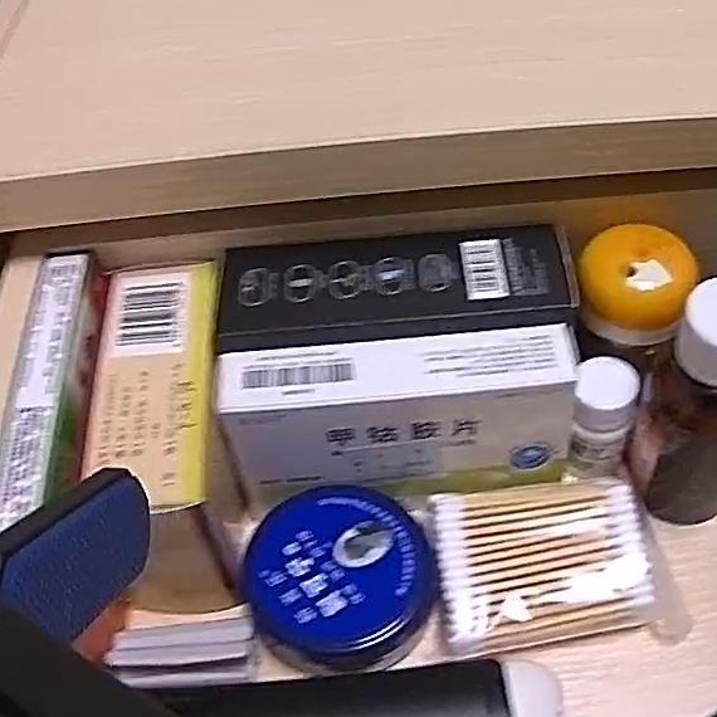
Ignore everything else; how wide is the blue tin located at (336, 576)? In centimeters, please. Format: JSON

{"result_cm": 6.4}

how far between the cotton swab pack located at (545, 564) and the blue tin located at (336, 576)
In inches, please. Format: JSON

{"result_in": 2.7}

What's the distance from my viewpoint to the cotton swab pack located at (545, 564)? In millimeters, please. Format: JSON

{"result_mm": 304}

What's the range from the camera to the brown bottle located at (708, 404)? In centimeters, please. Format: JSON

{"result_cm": 28.7}

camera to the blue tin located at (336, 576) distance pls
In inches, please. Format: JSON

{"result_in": 11.5}

